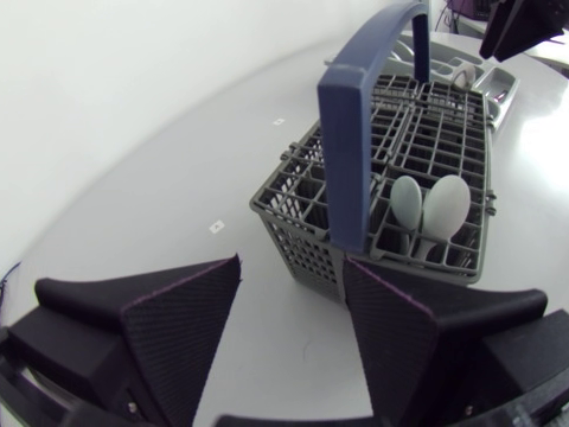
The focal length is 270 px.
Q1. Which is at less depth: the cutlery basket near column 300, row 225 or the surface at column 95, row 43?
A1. Going with the cutlery basket near column 300, row 225.

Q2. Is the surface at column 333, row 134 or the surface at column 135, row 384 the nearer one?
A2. The closer one is the surface at column 135, row 384.

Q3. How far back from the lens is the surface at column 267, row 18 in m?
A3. 0.602 m or so.

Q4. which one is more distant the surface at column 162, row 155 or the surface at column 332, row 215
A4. The surface at column 162, row 155 is farther.

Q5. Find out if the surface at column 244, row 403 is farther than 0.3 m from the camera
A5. no

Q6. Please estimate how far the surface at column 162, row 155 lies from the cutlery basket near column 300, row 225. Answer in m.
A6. Somewhere around 0.430 m.

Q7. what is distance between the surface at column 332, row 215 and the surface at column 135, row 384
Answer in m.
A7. I'd say 0.107 m.

